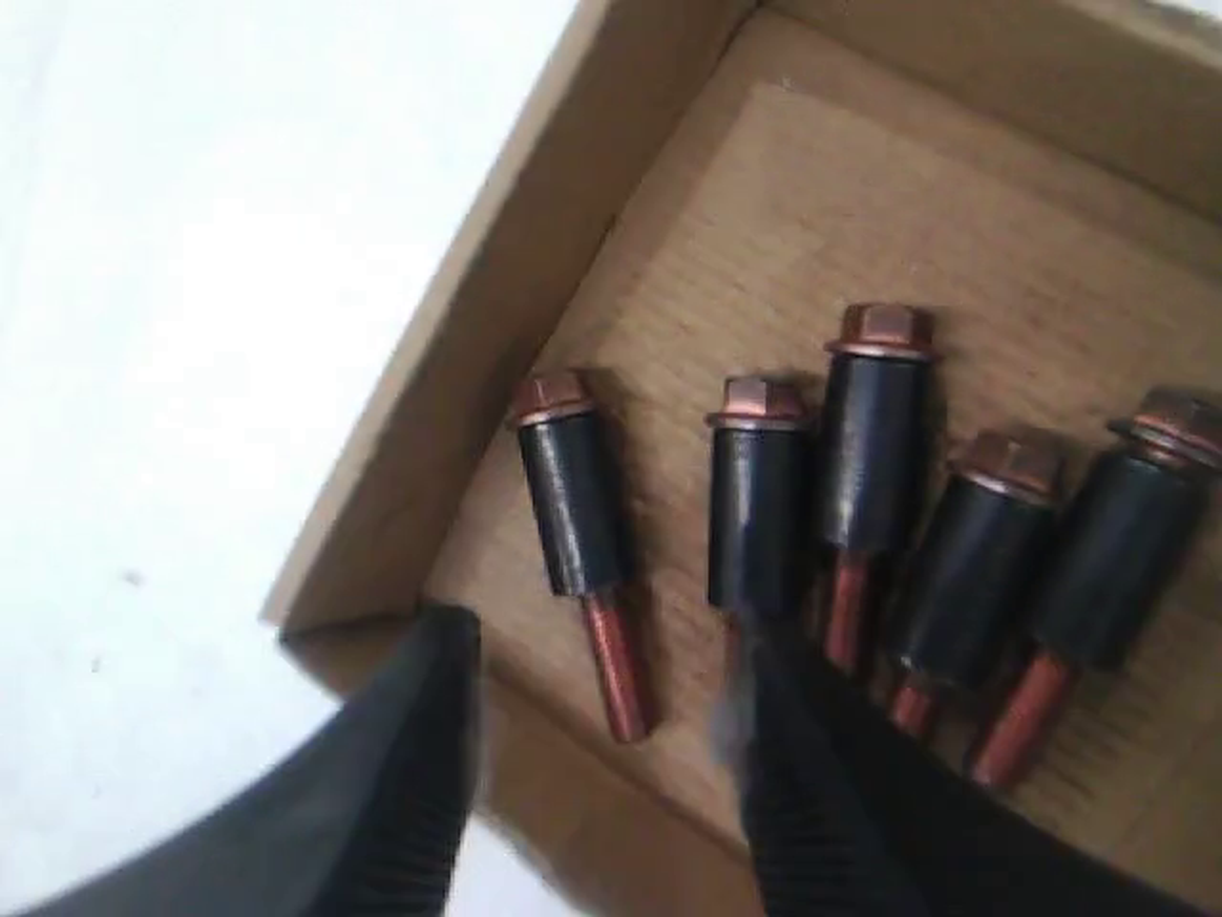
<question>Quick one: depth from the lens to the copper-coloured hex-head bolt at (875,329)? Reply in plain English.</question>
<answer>The range from the camera to the copper-coloured hex-head bolt at (875,329) is 17.9 centimetres.</answer>
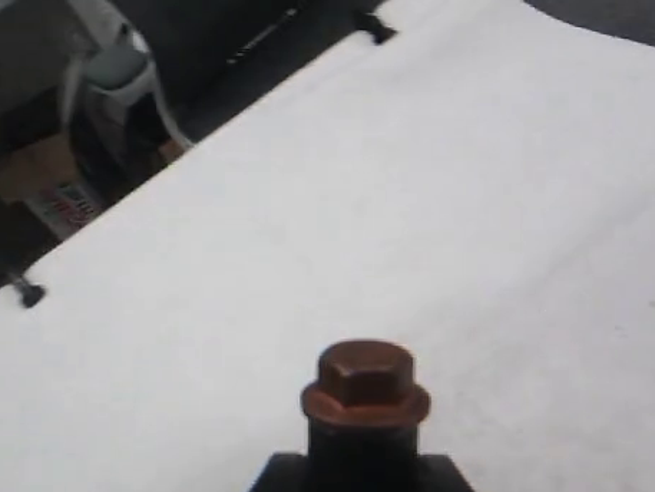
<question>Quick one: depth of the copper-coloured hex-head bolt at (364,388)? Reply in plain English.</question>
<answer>The range from the camera to the copper-coloured hex-head bolt at (364,388) is 10.4 centimetres.</answer>
